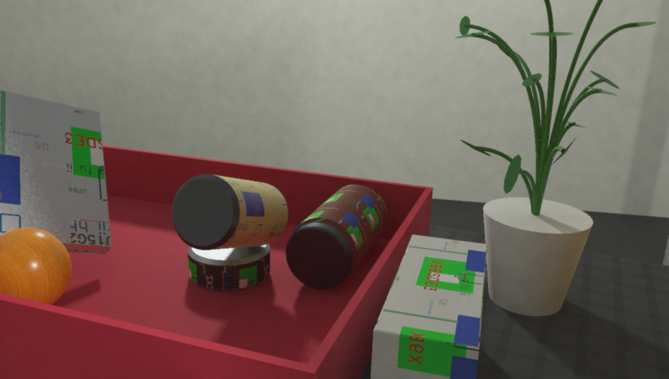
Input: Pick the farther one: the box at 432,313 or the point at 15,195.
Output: The point at 15,195.
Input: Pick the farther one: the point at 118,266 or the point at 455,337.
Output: The point at 118,266.
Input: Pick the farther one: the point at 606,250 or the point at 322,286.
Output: The point at 606,250.
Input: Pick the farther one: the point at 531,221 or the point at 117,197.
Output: The point at 117,197.
